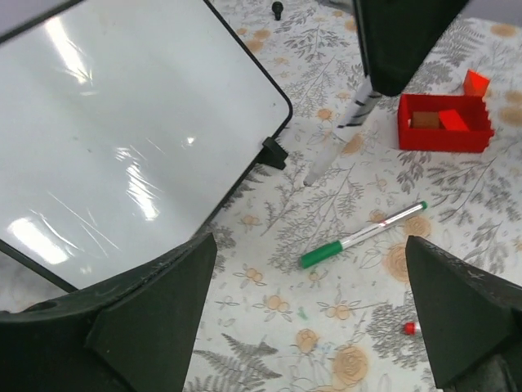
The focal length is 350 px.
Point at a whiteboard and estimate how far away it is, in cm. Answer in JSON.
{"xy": [127, 106], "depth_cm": 30.6}
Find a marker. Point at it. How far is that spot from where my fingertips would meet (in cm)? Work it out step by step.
Where the fingertips would meet: at (308, 244), depth ≈ 14.9 cm
Marker: at (341, 245), depth ≈ 33.1 cm
Forward = object depth - fingertip depth = 33.1 - 14.9 = 18.2 cm
Right of the fingertips ≈ 2.9 cm
Down from the fingertips ≈ 2.3 cm
Total distance = √(forward² + right² + down²) = √(18.2² + 2.9² + 2.3²) = 18.6 cm
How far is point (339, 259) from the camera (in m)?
0.332
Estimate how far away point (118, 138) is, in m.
0.298
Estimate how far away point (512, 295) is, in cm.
8.4
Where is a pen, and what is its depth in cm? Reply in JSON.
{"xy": [366, 98], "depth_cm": 14.5}
